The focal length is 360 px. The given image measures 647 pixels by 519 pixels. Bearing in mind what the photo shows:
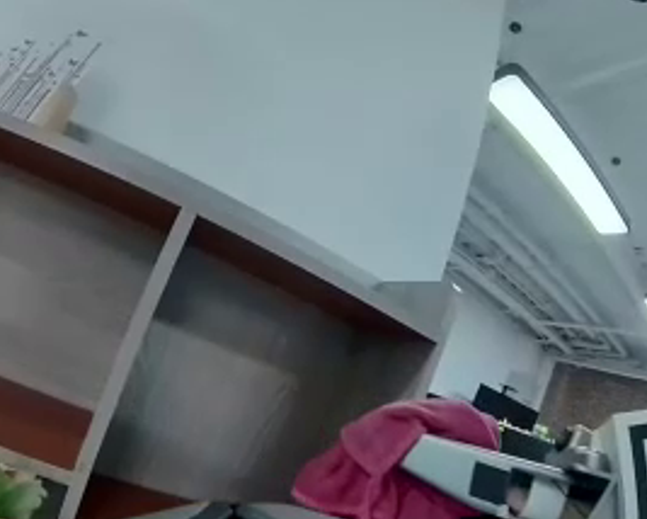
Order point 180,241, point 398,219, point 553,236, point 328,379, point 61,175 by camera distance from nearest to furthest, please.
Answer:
point 180,241
point 61,175
point 328,379
point 398,219
point 553,236

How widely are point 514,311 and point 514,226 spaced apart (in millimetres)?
1741

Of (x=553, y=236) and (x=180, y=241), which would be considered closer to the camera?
(x=180, y=241)

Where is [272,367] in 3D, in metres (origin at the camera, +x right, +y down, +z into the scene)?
(-0.056, 0.122, 0.399)

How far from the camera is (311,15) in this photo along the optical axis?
46.0cm

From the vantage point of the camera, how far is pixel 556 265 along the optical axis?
11.324 ft

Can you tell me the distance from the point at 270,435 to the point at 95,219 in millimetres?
309

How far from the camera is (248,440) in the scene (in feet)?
1.24

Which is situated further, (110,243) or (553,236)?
(553,236)

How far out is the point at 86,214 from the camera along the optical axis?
1.038 ft

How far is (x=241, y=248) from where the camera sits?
0.29 m

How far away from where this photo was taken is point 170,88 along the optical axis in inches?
14.51

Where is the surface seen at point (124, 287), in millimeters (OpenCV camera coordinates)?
(-197, 24, 329)

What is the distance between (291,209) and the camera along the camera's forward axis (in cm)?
42.4

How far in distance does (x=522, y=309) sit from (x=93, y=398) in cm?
486.4

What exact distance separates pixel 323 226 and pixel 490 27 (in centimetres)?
55.6

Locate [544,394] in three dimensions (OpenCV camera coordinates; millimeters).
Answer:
(3391, 1882, 5047)

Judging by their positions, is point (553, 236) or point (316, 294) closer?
point (316, 294)

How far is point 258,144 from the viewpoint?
1.346 feet

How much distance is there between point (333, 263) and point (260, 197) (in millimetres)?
112

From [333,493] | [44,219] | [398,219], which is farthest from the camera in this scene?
[398,219]

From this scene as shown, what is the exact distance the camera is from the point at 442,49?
0.57 m

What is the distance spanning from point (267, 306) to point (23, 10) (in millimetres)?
443
